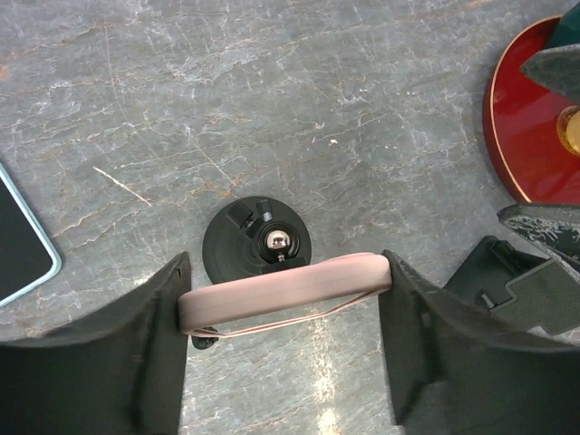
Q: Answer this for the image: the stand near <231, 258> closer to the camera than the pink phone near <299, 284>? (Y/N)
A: N
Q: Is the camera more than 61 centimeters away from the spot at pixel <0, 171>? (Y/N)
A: N
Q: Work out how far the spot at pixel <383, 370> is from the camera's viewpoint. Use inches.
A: Roughly 15.0 inches.
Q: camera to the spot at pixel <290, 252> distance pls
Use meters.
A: Approximately 0.208 meters.
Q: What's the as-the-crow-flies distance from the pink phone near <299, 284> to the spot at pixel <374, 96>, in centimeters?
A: I get 36.5 centimeters.
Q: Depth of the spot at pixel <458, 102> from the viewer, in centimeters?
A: Estimated at 44.4 centimeters.
